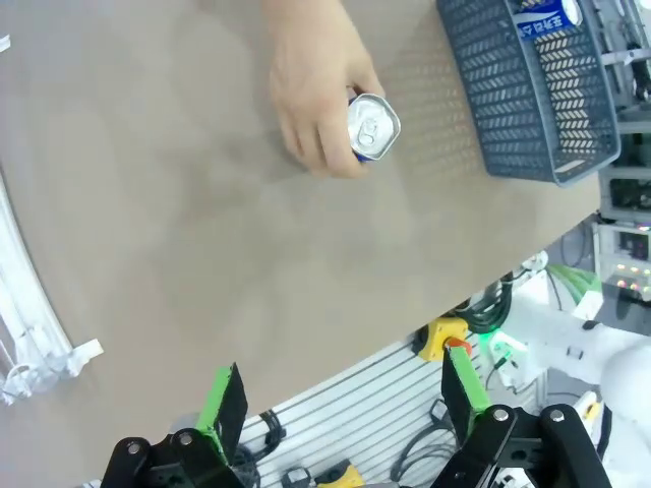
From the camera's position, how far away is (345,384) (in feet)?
1.923

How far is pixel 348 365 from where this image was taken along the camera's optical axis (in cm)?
42.7

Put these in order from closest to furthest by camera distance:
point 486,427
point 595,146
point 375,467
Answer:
point 486,427
point 595,146
point 375,467

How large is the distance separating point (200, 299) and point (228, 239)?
0.231 ft

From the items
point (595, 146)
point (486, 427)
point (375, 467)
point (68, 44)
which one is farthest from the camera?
point (375, 467)

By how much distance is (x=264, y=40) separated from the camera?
13.19 inches

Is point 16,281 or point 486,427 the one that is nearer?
point 486,427

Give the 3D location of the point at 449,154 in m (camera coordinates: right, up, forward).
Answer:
(0.138, 0.130, 0.409)

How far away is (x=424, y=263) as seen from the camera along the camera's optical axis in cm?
42.6

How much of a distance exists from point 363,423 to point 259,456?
0.191 metres

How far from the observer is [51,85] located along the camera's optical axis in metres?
0.283

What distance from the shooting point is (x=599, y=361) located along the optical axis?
525 millimetres

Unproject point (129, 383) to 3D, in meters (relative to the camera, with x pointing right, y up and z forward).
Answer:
(-0.234, -0.139, 0.364)

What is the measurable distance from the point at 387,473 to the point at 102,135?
73.2 centimetres

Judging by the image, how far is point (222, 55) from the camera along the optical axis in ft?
1.076

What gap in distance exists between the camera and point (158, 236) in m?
0.347

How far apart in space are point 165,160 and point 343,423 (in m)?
0.503

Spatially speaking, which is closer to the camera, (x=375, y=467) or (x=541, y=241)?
(x=541, y=241)

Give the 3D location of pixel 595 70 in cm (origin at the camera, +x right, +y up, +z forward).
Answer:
(35.0, 25.7, 35.2)

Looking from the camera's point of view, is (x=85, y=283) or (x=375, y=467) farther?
(x=375, y=467)

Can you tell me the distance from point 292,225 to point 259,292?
7.9cm

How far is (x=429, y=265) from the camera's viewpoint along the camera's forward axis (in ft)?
1.405

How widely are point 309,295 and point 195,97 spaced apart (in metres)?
0.244
